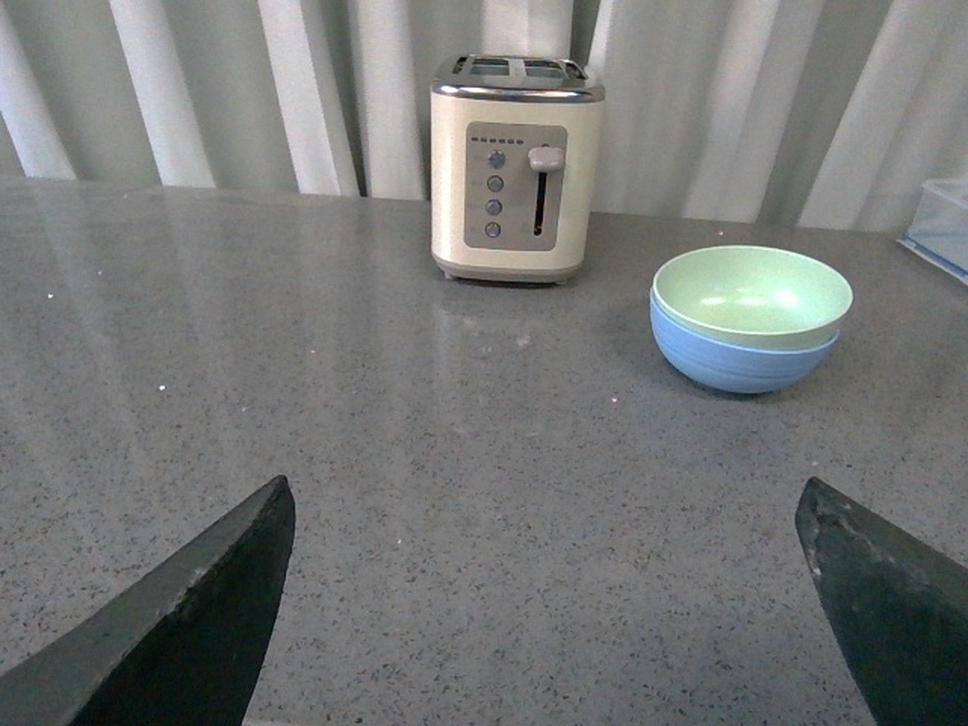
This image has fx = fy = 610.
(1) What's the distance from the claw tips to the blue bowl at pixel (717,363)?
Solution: 0.351 meters from the fingertips.
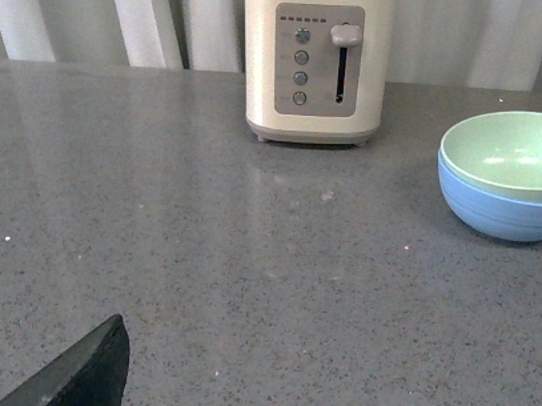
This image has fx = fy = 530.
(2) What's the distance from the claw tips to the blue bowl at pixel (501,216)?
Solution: 0.350 meters from the fingertips.
